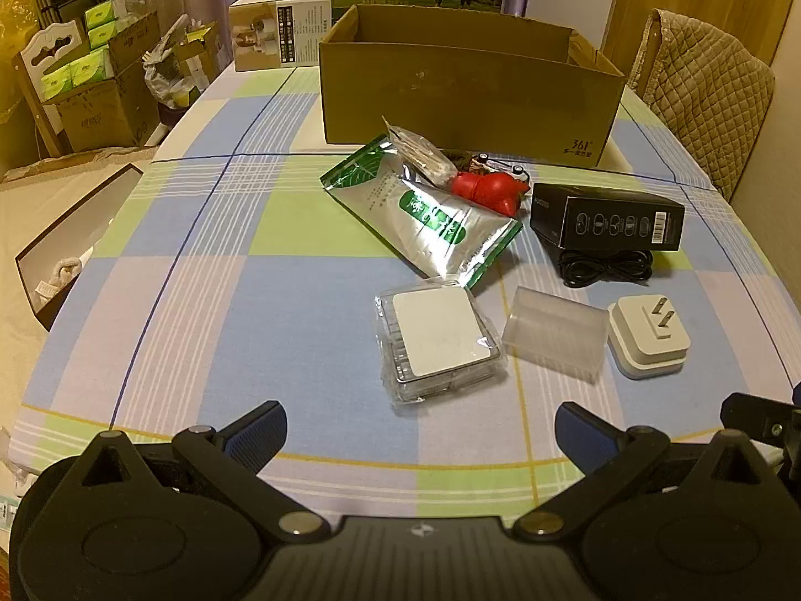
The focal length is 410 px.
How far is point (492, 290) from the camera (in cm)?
32.3
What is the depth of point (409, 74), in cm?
37.4
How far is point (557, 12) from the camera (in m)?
0.941
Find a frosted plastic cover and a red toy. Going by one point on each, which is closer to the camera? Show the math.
Frosted plastic cover: pixel (555, 331), depth: about 28.6 cm
Red toy: pixel (489, 190), depth: about 35.2 cm
Compare the depths: 28.6 < 35.2
Closer to the camera: frosted plastic cover
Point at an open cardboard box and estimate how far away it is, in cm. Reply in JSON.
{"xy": [466, 99], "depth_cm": 39.5}
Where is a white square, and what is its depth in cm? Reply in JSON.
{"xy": [442, 339], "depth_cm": 25.0}
